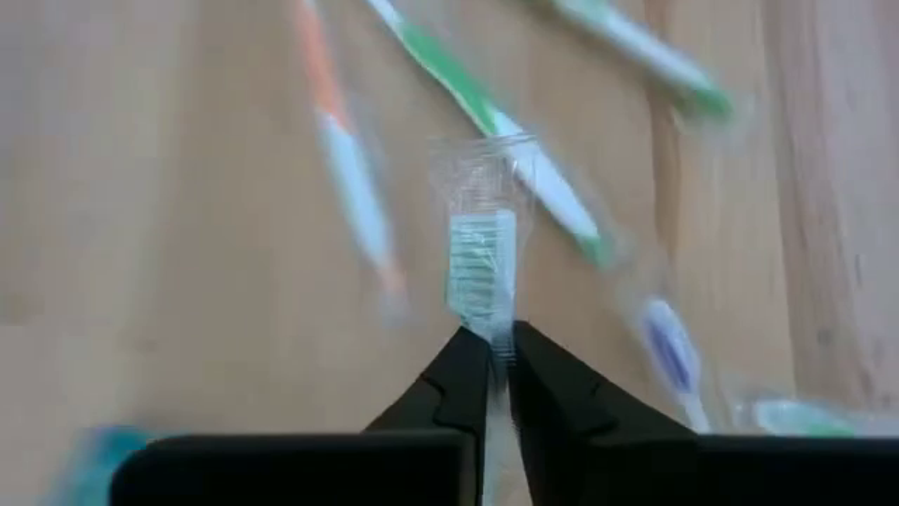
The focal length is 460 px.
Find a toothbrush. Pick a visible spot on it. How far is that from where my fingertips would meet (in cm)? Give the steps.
Where the fingertips would meet: at (495, 337), depth ~ 11.0 cm
Toothbrush: at (347, 163), depth ~ 17.6 cm
Ahead = object depth - fingertip depth = 17.6 - 11.0 = 6.6 cm
Right of the fingertips ~ -5.1 cm
Down from the fingertips ~ -5.5 cm
Distance = sqrt(ahead**2 + right**2 + down**2) = sqrt(6.6**2 + (-5.1)**2 + (-5.5)**2) = 10.0 cm
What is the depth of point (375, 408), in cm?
16.2
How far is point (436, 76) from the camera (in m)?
0.18
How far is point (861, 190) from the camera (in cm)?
17.6
